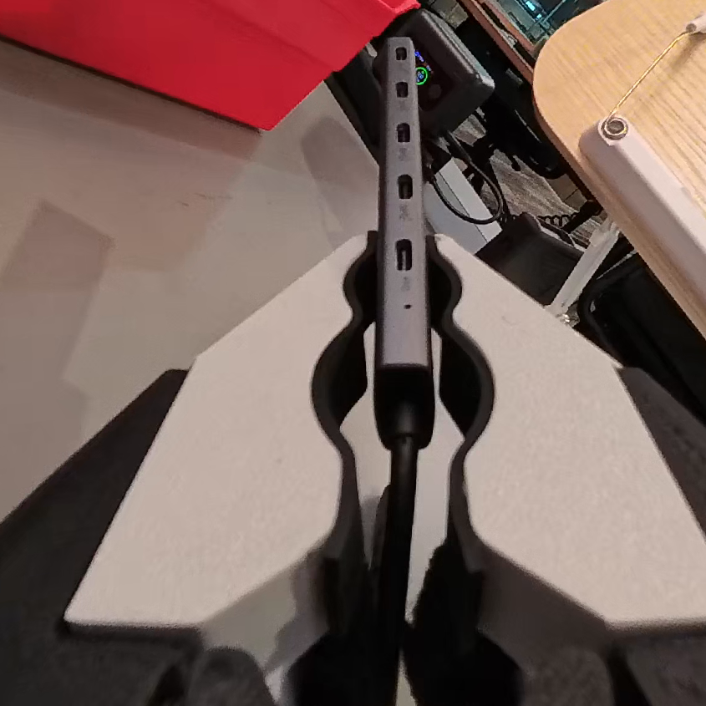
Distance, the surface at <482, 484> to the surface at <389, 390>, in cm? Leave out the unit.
2.7

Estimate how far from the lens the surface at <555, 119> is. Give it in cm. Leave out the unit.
31.7

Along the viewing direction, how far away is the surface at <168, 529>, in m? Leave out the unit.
0.076

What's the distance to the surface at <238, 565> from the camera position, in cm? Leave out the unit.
7.2

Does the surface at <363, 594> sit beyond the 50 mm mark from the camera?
yep

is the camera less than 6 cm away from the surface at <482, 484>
nope

